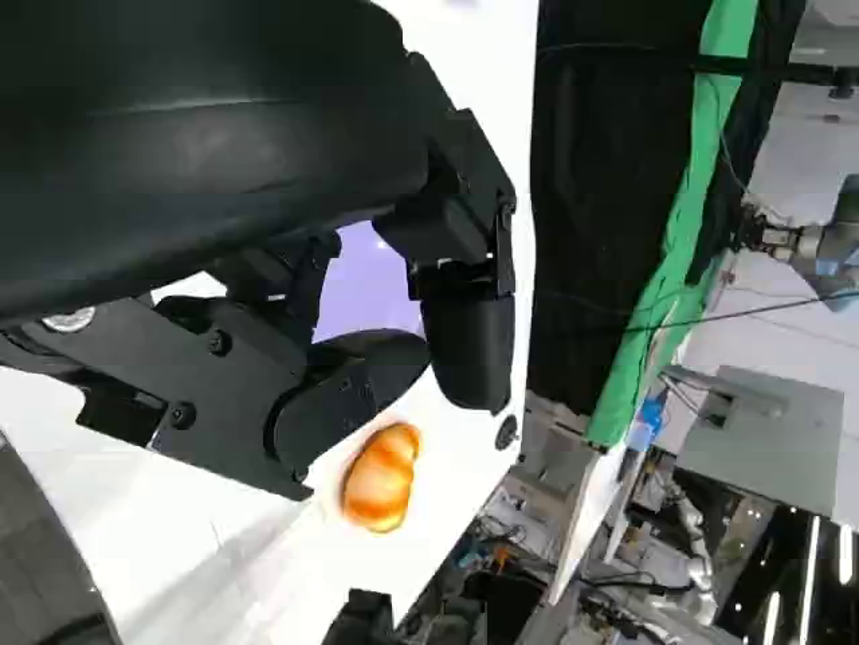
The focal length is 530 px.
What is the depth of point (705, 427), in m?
1.41
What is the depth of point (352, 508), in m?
0.46
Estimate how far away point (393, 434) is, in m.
0.49
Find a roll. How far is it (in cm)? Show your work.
Pixel: (379, 473)
Edges: (369, 530), (387, 427)
Size in the image = sqrt((387 - 369)^2 + (530 - 427)^2) = 105 px
True size: about 9.1 cm
Depth = focal length * true size / size in the image = 530 * 9.1 / 105 = 45.9 cm
